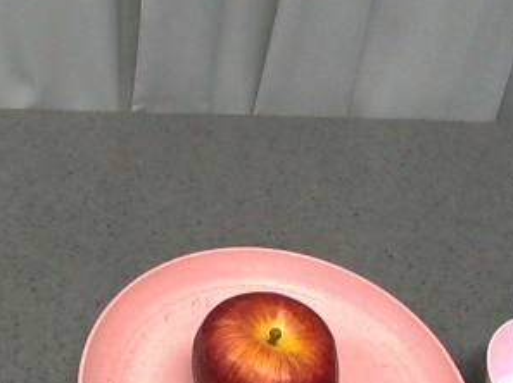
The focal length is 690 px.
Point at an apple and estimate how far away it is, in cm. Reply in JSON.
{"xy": [263, 349], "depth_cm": 36.1}
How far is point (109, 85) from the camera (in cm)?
69.1
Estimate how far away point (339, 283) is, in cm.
47.7
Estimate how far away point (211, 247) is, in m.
0.54
